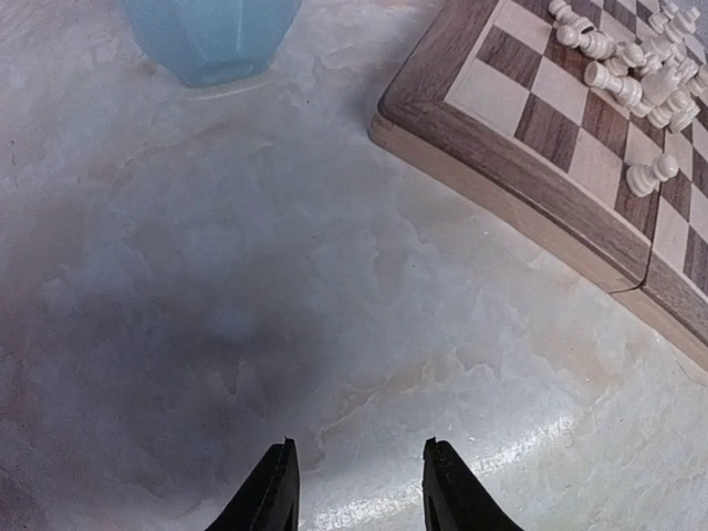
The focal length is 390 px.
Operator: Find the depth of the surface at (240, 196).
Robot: I'd say 15.5cm.
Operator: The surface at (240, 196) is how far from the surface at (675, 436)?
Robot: My estimate is 27.5cm.
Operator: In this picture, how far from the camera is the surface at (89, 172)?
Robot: Around 14.7cm.
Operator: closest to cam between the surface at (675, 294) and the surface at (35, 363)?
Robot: The surface at (35, 363) sits closer.
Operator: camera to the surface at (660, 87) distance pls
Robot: I'd estimate 14.5cm.
